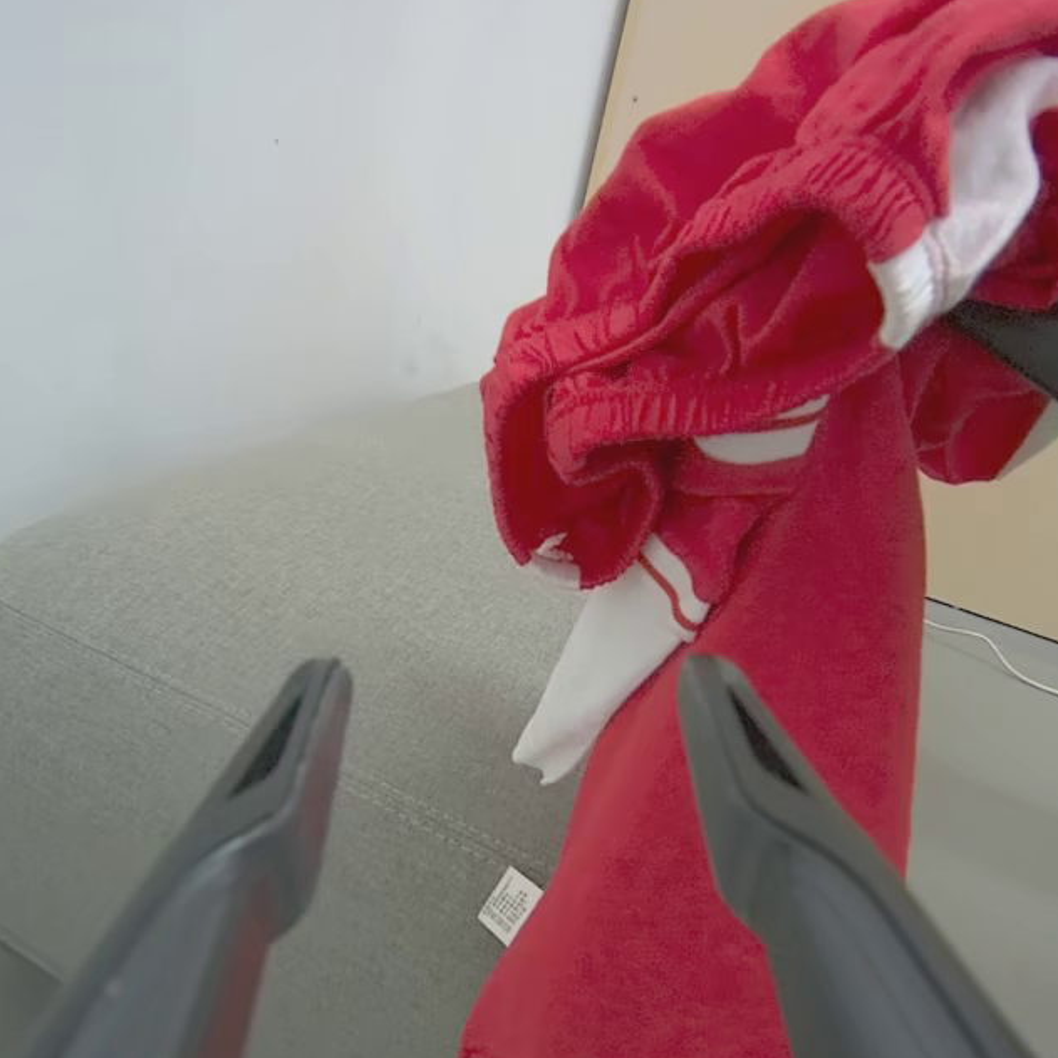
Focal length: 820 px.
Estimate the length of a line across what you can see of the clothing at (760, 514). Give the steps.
Real size ≈ 13.7 cm
Edge pixels: (482, 386), (922, 589)
Apparent size = √((922 − 482)² + (589 − 386)²) = 485 px
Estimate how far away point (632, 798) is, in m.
0.249
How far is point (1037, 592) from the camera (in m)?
1.487
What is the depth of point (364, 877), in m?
0.365
